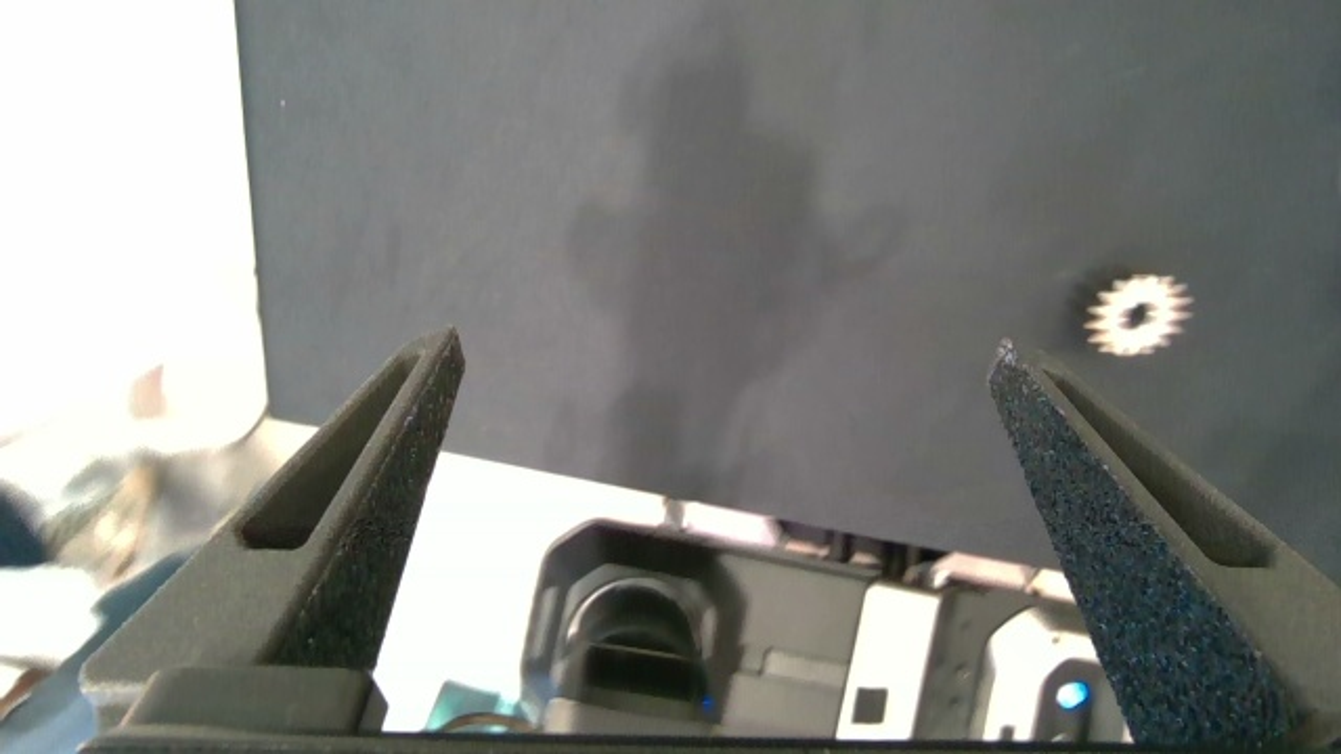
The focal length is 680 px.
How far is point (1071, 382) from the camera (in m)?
0.11
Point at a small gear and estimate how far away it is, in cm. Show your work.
Location: (1138, 313)
Opposite edges: (1138, 275), (1138, 355)
Size in the image = 355 − 275 = 80 px
Real size ≈ 4.1 cm
Depth = focal length × real size ÷ size in the image = 680 × 4.1 ÷ 80 = 34.8 cm
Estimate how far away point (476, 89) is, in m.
0.33
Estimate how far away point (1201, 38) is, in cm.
30.2
